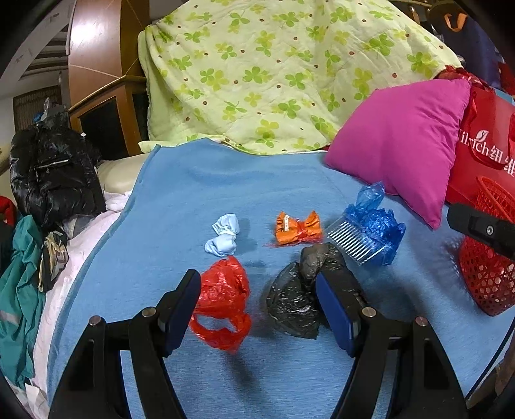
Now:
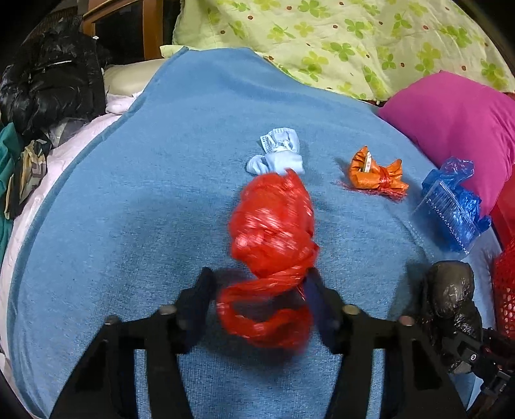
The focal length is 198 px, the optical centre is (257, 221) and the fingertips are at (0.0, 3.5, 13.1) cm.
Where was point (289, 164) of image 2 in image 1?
[225, 244]
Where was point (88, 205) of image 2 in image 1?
[106, 283]
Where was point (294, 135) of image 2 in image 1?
[233, 218]
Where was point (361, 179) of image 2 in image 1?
[280, 237]
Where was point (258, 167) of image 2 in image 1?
[210, 248]
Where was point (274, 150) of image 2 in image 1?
[220, 233]
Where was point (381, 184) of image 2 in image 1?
[299, 236]
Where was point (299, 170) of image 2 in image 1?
[232, 246]
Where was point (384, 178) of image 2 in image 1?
[300, 231]
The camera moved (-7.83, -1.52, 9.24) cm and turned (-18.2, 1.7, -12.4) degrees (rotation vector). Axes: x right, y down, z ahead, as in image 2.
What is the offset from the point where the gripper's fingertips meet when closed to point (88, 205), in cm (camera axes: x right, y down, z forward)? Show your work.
In image 1: (106, 283)
Lens distortion: too large to triangulate
Depth by eye ≈ 15.0 cm
Right of the camera ≈ -17.7 cm
Down from the camera ≈ -1.6 cm
Offset = (right, down, depth) - fingertips = (-17.7, -1.6, 15.0) - (0.0, 3.5, 13.1) = (-17.7, -5.1, 1.9) cm
Would closing now pinch that exact spot? no
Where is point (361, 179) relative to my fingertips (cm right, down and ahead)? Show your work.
In image 1: (280, 237)
Lens distortion: too large to triangulate
Depth by eye ≈ 17.9 cm
Right of the camera ≈ 10.7 cm
Down from the camera ≈ -4.3 cm
Offset = (right, down, depth) - fingertips = (10.7, -4.3, 17.9) - (0.0, 3.5, 13.1) = (10.7, -7.8, 4.8) cm
Would closing now pinch that exact spot? no
